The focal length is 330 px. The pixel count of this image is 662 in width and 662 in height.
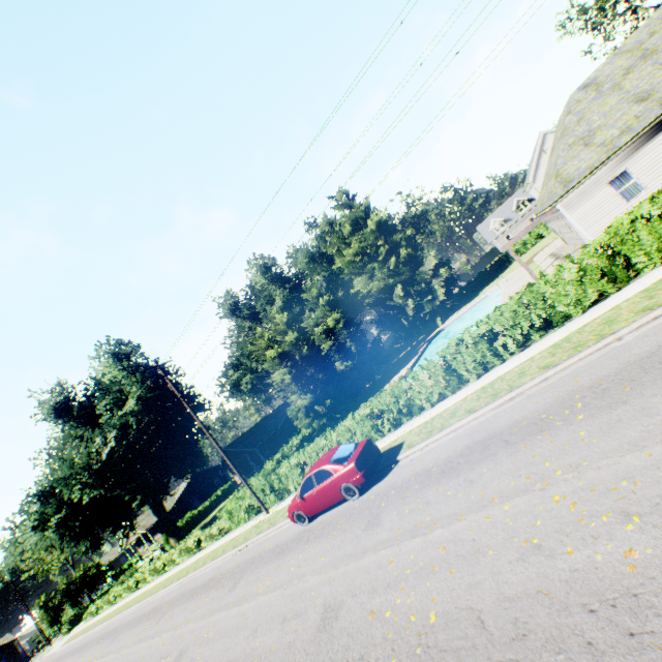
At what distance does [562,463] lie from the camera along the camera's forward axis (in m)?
5.95

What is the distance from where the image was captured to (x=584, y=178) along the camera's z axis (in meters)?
17.2

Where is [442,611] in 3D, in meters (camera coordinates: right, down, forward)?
(1.71, 4.32, 5.09)

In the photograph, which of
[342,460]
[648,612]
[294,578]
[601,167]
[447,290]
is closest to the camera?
[648,612]

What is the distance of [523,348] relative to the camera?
12.2 metres

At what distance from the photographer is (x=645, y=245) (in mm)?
10016

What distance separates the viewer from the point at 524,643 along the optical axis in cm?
388

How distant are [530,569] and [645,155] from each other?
20800mm

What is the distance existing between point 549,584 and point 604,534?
0.97m

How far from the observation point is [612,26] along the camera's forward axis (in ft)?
139

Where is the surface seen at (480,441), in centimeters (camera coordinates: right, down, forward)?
(402, 296, 890)

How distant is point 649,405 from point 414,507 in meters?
5.36

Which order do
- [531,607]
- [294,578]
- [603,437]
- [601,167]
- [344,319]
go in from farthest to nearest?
[344,319]
[601,167]
[294,578]
[603,437]
[531,607]

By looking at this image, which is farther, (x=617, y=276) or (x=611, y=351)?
(x=617, y=276)

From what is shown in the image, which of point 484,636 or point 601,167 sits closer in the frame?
point 484,636

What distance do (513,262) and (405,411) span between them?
42327 mm

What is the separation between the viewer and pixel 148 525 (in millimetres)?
47719

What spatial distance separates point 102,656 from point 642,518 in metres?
28.5

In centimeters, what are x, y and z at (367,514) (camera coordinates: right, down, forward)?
(111, 555, 1001)

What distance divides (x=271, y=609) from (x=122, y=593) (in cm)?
4007

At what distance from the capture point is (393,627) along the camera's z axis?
5.52 metres

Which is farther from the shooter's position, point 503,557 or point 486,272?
point 486,272

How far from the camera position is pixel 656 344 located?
22.9 feet
